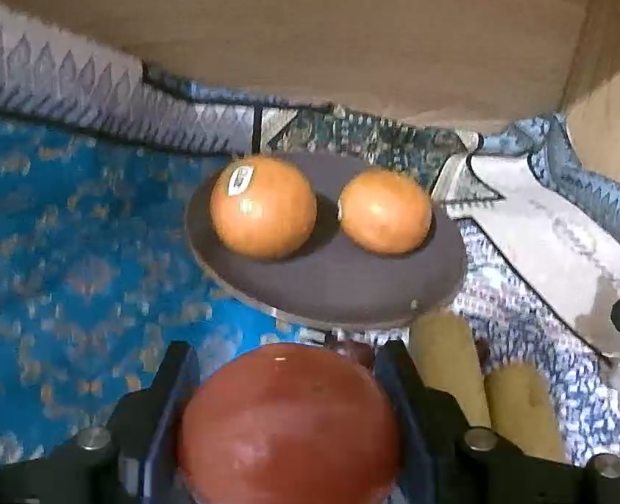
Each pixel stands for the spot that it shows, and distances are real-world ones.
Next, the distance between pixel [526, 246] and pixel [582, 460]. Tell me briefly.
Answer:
It comes to 20.3 centimeters.
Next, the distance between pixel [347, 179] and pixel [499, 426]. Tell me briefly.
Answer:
It comes to 23.7 centimeters.
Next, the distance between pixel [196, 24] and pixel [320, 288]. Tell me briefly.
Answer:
It comes to 23.6 centimeters.
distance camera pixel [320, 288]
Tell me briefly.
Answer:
Its depth is about 27.6 centimeters.
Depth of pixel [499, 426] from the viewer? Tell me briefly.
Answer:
It's roughly 18.6 centimeters from the lens.
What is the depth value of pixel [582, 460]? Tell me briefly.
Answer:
Looks like 19.6 centimeters.
